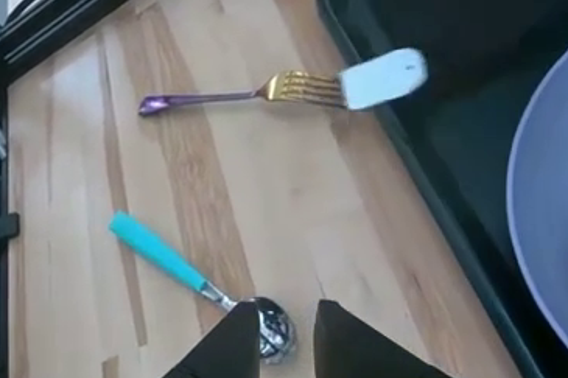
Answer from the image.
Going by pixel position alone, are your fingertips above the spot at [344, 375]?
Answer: Yes.
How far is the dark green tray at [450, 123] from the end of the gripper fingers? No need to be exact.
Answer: 25 centimeters from the fingertips.
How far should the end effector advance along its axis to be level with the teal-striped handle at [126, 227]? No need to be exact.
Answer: Looks like 28 centimeters.
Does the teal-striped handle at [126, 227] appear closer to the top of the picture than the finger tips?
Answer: Yes.
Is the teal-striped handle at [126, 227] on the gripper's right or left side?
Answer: That's left.
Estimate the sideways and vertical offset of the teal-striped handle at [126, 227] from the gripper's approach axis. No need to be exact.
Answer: The gripper should go 10 centimeters to the left and 8 centimeters down.
